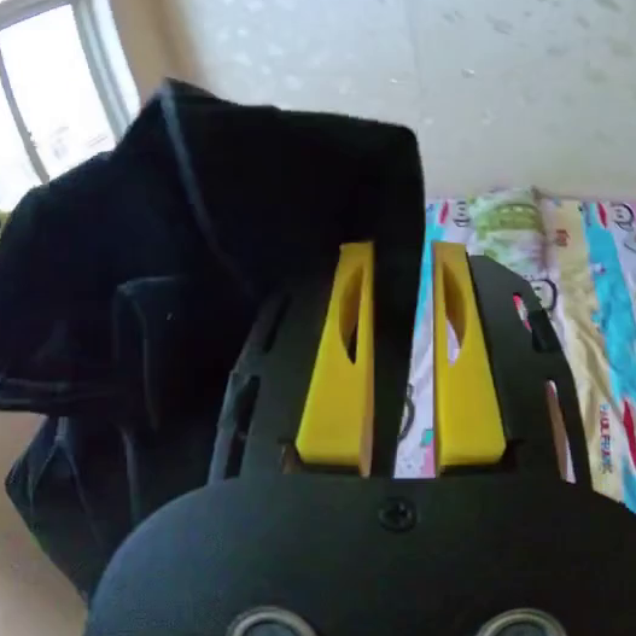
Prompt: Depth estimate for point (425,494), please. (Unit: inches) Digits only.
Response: 2.0

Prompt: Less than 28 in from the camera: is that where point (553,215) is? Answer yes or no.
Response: No

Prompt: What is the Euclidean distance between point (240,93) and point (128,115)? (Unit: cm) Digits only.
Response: 65.1

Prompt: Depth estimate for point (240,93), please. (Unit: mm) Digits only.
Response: 1358

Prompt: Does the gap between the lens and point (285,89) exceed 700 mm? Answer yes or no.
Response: Yes

